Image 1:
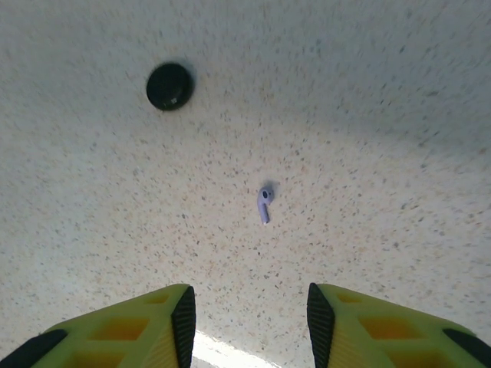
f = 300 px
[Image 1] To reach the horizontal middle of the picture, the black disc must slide right.
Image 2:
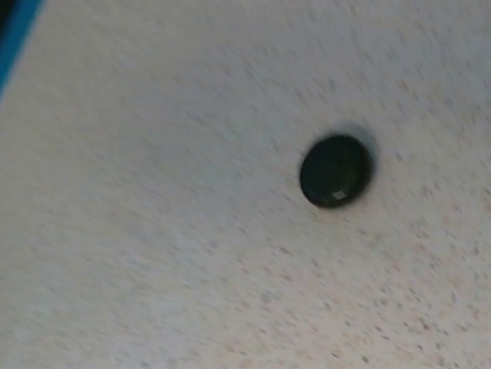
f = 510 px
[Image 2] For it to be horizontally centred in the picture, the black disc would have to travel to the left.
